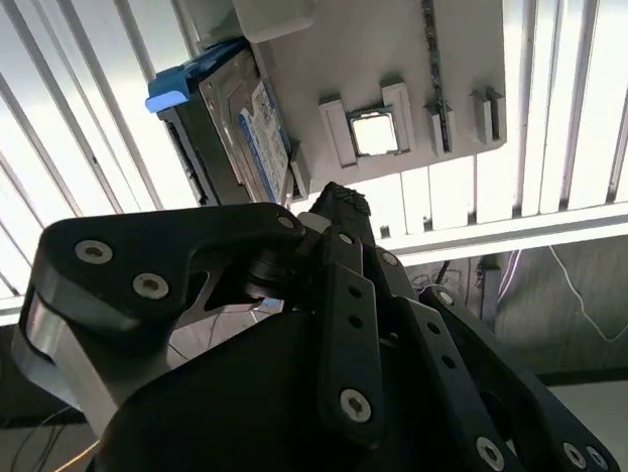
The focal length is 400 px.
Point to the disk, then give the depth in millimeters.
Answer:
[242,134], 196 millimeters

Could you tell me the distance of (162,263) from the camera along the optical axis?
0.079 metres

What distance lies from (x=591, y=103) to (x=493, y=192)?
0.097m

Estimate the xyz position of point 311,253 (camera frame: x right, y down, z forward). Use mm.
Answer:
(-1, 5, 114)

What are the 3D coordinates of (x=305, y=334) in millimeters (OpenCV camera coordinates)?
(-2, 21, 84)

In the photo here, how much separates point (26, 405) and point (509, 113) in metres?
2.446

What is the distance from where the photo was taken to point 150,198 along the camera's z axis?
0.366 metres

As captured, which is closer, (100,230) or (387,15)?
(100,230)

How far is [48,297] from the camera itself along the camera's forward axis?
6.8 cm

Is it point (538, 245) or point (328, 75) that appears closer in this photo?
point (328, 75)

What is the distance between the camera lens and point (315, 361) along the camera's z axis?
0.072 meters

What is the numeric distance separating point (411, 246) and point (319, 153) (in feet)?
0.436

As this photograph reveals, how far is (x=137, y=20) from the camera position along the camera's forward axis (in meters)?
0.285

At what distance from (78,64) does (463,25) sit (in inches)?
11.26

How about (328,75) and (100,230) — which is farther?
(328,75)

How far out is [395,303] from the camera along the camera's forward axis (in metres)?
0.103

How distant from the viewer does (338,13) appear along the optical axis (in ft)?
0.888

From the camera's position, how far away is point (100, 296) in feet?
0.217
